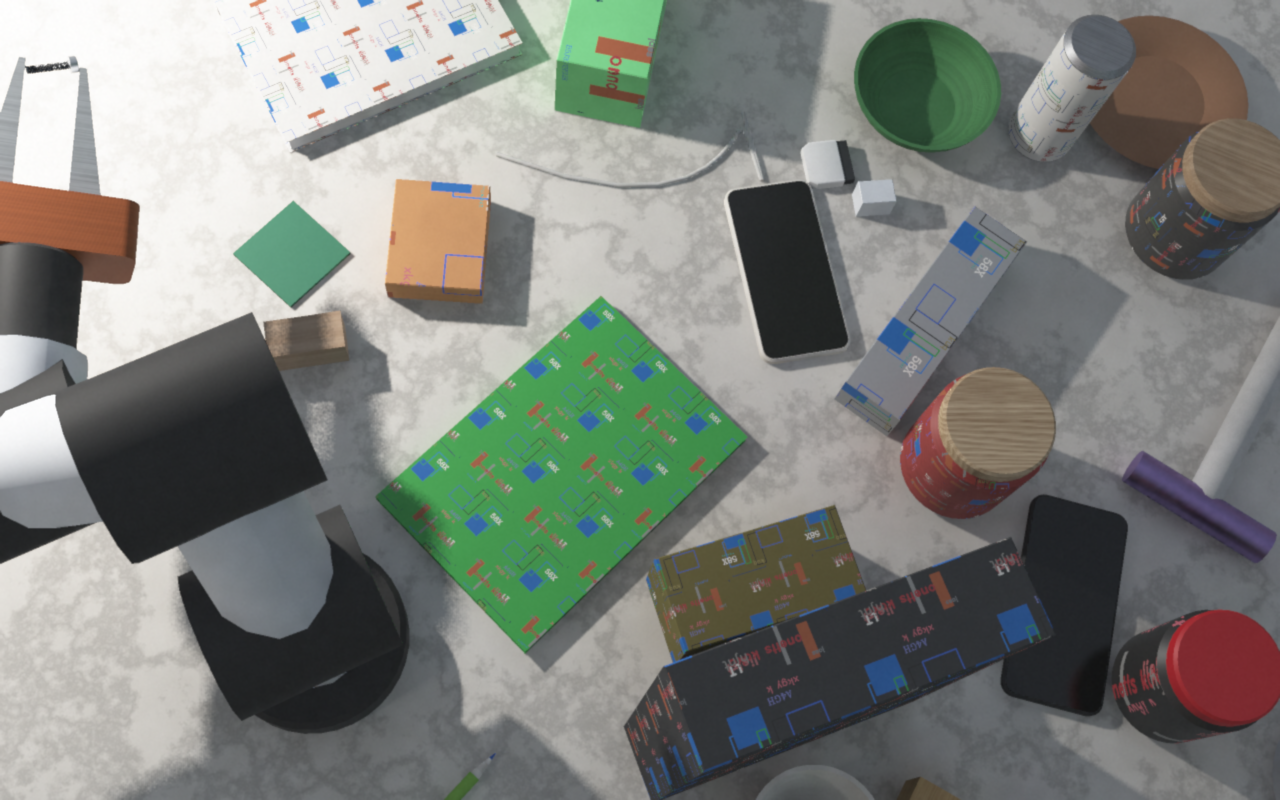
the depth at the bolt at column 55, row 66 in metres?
It's 0.932 m away.
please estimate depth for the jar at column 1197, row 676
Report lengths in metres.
It's 0.930 m away.
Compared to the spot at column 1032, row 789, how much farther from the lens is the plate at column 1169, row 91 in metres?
Something like 0.182 m.
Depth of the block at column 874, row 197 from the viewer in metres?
It's about 1.110 m away.
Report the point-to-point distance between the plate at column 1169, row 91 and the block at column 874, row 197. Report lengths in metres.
0.279 m or so.
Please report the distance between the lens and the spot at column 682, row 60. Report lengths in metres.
Depth: 1.162 m.
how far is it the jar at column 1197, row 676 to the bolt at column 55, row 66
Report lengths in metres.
About 0.829 m, straight-line.
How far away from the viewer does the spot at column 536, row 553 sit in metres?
1.016 m.
